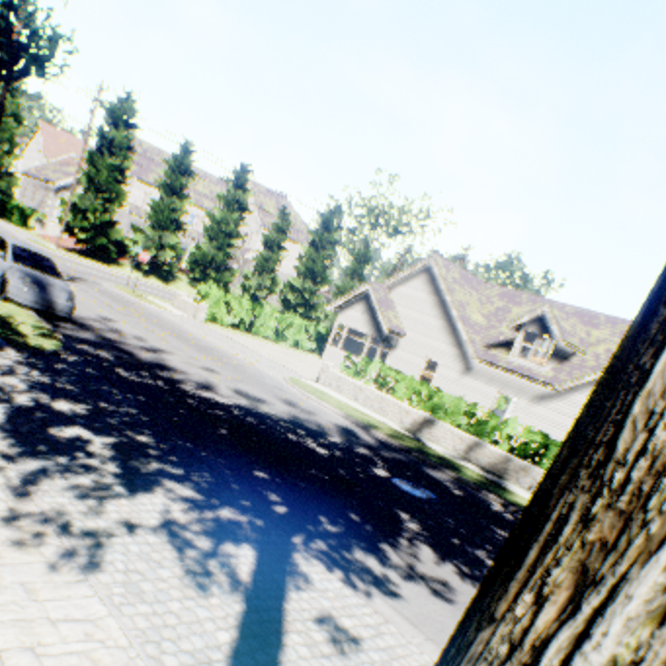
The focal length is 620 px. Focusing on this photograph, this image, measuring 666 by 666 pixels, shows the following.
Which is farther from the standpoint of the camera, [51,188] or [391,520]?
[51,188]

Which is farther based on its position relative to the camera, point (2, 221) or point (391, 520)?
point (2, 221)

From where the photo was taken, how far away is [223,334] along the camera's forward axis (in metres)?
31.9

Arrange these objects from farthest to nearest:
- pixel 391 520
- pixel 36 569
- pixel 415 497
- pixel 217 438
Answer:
1. pixel 415 497
2. pixel 217 438
3. pixel 391 520
4. pixel 36 569

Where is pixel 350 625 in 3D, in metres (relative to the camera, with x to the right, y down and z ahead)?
(0.19, 3.11, 6.21)

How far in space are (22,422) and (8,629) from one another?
193 inches

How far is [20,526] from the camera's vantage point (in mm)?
5735

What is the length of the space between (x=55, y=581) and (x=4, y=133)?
77277mm

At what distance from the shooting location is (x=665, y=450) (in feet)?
2.72

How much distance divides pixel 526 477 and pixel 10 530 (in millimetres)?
16609

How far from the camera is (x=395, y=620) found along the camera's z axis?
6803 mm

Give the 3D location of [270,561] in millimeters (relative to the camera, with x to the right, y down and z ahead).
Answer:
(-744, 2718, 7019)

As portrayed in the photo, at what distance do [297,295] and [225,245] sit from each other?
11245 millimetres

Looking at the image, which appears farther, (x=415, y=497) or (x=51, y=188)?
(x=51, y=188)

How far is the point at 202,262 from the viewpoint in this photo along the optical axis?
5502 centimetres

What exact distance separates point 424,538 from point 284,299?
54071 mm

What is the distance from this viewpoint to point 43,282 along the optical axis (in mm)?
17228

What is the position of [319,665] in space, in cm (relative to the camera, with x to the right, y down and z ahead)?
(-12, 300, 520)

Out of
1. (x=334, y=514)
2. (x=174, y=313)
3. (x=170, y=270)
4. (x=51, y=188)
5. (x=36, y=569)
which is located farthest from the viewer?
(x=51, y=188)

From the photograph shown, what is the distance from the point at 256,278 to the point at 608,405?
59.6m

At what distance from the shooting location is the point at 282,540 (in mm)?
7861

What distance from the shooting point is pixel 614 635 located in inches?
31.0

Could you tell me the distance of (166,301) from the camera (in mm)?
37599
